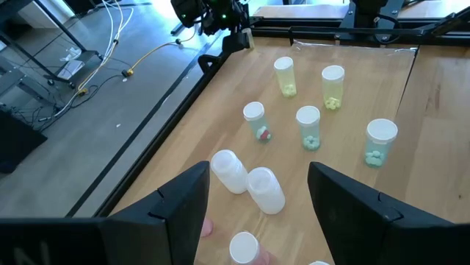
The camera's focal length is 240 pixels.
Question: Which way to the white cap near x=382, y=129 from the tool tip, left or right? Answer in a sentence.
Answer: To bring the tool in line with the white cap near x=382, y=129, nudge it right.

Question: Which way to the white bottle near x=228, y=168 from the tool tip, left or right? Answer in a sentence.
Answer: To bring the tool in line with the white bottle near x=228, y=168, nudge it left.

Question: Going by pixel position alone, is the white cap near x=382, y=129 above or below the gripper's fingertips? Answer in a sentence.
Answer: In the camera image, the white cap near x=382, y=129 is above the gripper's fingertips.

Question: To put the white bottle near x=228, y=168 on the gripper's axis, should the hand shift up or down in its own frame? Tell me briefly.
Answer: Move down.

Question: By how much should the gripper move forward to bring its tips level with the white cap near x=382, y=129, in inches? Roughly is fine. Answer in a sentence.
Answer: Depth-wise, along the approach, the white cap near x=382, y=129 lies in front of the fingers by 5 inches.

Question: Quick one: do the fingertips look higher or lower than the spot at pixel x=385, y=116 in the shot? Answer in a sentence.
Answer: In the shot, the fingertips appear lower than the spot at pixel x=385, y=116.

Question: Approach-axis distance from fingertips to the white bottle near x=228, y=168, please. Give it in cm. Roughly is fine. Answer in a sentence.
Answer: Measured along the approach axis, the fingertips are short of the white bottle near x=228, y=168 by 14 centimeters.

